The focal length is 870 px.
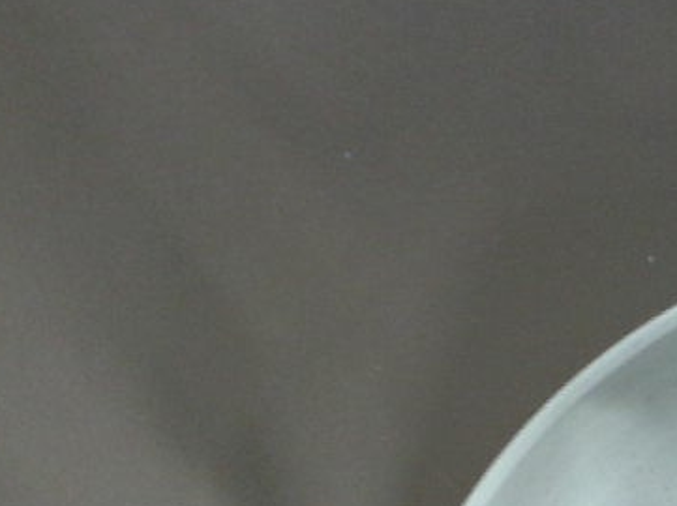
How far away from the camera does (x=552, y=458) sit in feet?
0.51

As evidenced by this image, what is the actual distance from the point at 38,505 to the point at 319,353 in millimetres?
60

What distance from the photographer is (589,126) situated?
0.16 metres

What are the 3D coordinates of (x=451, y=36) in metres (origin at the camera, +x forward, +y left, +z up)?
(0.164, -0.021, 0.041)

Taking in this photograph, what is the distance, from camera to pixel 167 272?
0.17 meters

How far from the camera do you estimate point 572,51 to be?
0.16 meters

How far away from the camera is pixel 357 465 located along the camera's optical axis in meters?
0.17

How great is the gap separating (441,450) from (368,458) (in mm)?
14

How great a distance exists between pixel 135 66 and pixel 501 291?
0.262ft

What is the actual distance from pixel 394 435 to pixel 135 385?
5.0 centimetres

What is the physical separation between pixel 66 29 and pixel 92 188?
29 millimetres

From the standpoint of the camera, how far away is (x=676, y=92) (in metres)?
0.16

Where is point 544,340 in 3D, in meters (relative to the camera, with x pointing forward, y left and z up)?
(0.165, -0.040, -0.017)

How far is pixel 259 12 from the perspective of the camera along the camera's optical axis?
164 millimetres

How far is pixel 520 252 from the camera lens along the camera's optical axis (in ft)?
0.54

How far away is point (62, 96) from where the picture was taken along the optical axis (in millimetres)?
165

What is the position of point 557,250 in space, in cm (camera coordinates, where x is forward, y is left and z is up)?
(16.4, -4.2, 0.1)
